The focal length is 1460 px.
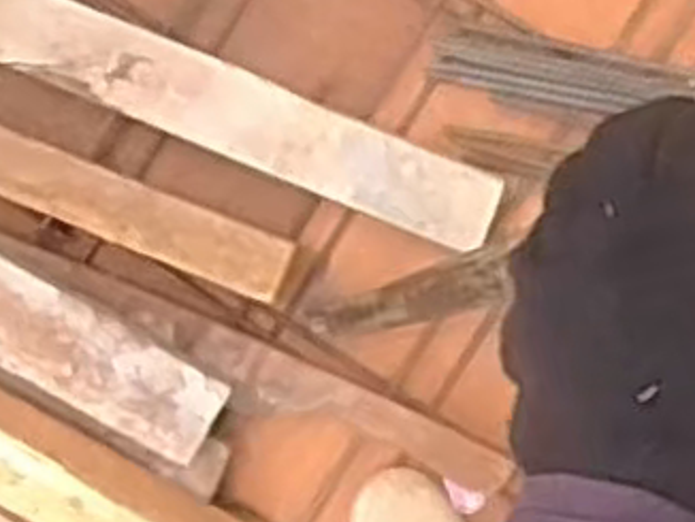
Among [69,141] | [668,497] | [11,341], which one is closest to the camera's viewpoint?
[668,497]

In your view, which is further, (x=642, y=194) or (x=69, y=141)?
(x=69, y=141)

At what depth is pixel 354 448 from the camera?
4.048ft

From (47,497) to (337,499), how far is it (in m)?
0.25

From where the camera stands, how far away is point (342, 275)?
4.010 ft

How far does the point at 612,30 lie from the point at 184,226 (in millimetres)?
389

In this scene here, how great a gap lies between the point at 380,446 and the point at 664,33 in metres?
0.41

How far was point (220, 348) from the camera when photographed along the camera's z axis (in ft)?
3.83

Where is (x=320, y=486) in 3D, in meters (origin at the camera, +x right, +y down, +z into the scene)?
(-0.023, 0.191, 1.234)

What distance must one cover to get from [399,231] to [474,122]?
0.351 ft

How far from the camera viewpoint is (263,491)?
48.31 inches

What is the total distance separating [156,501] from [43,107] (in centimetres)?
35.1

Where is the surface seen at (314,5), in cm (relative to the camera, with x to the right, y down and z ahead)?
(-2.8, -21.5, 123.0)

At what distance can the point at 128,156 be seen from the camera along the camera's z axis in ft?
4.03

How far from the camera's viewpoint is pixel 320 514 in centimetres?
123.5

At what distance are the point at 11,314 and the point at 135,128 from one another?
20.4 cm

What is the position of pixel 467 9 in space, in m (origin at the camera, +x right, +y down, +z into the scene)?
(0.099, -0.208, 1.223)

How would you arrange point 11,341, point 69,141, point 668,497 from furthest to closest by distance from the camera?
point 69,141 → point 11,341 → point 668,497

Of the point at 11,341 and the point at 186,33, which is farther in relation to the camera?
the point at 186,33

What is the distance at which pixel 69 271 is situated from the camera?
1.16 meters

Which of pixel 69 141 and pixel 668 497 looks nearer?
pixel 668 497

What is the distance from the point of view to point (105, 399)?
1.12m

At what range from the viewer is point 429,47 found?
1219 mm
